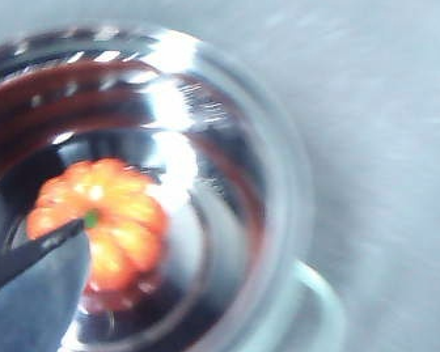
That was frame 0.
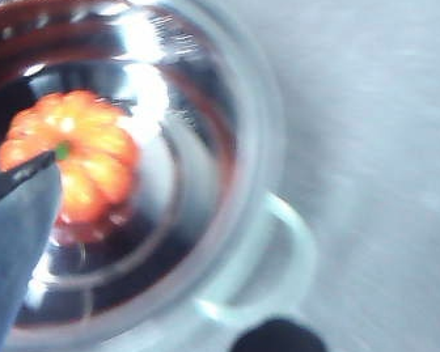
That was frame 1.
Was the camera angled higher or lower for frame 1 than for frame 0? Lower
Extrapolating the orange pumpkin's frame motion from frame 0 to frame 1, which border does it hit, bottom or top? Top
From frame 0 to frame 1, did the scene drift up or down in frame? Up
